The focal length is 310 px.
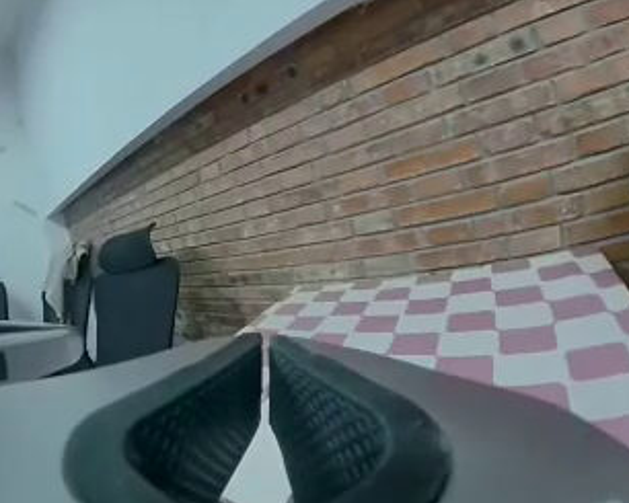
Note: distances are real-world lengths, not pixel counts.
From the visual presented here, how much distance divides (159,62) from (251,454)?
1.06m

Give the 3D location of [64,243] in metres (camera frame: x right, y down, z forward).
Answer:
(-2.101, 0.026, 2.162)

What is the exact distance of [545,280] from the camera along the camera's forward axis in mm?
554

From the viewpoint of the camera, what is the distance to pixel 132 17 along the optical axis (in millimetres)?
795

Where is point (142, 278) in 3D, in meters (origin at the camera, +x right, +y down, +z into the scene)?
(-0.622, 0.120, 1.050)

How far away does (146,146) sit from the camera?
1.19m

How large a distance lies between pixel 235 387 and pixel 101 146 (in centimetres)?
150.9

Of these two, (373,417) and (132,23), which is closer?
(373,417)

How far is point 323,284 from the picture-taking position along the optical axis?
3.123ft

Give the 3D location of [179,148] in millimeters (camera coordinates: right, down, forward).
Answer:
(-521, -388, 1082)

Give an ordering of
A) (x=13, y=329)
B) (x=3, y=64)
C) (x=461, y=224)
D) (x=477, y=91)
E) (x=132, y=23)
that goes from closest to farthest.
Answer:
(x=13, y=329) < (x=477, y=91) < (x=461, y=224) < (x=132, y=23) < (x=3, y=64)

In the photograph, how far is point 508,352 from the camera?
435 mm

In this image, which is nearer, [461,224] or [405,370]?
[405,370]

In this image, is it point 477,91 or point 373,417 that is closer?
point 373,417

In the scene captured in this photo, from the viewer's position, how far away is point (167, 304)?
3.233 ft

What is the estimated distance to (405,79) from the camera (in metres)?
0.64

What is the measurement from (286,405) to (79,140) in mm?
1797

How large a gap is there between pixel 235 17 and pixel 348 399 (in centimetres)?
85.7

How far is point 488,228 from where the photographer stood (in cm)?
68.1

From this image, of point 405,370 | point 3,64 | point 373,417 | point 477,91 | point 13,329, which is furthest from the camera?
point 3,64

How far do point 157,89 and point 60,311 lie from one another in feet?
4.13

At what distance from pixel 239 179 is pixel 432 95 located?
64.1 cm

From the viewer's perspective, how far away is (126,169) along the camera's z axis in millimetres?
1333
